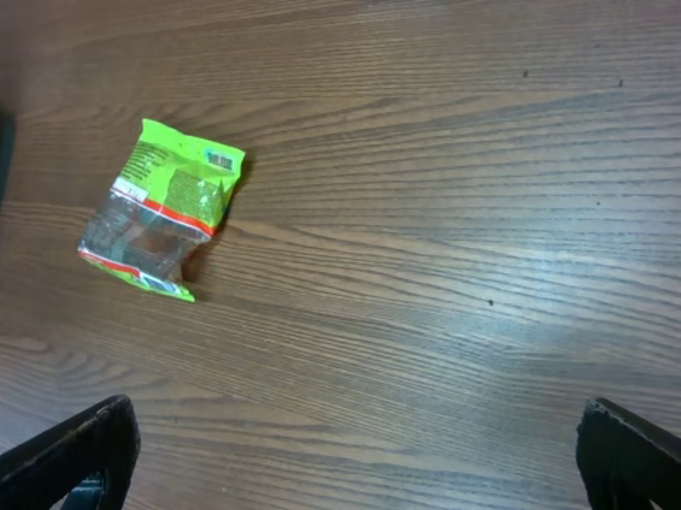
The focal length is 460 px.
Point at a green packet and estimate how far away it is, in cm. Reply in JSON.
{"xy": [158, 217], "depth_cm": 43.6}
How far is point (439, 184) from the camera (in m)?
0.375
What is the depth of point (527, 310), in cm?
33.7
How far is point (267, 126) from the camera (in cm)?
44.8
